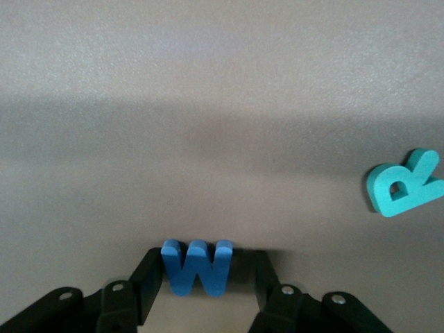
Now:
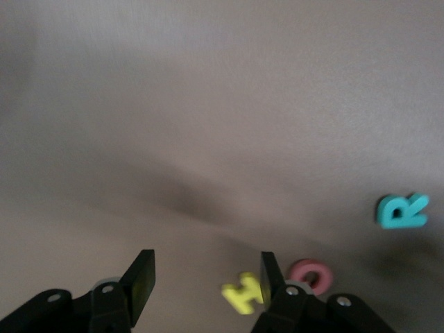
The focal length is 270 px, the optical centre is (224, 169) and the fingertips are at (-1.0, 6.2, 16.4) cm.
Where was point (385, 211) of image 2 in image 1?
[378, 192]
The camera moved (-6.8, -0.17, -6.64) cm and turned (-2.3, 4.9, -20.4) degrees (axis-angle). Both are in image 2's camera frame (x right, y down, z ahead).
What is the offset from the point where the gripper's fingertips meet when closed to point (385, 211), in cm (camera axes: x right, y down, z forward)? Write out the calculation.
In image 1: (378, 192)
Lens distortion: small
Corrected for the turn = (378, 192) rotated by (2.3, -4.9, 20.4) degrees = (334, 226)
Disparity in x = 334 - 385 = -51 px
Pixels from centre = 334 - 224 = 110 px
Depth = (focal length * move right - pixels from centre * move ahead) / disparity = (270 * (-6.8) - 110 * (-6.64)) / (-51) = (-1836 - (-730.4)) / (-51) = -1105.6 / (-51) = 21.7 cm
Right of the camera: about 13.1 cm
Down from the camera: about 3.5 cm
From the fingertips = (right, down, depth) - fingertips = (13.1, 3.5, 21.7) - (-1.0, 6.2, 16.4) = (14.1, -2.7, 5.3) cm
Between the fingers? no
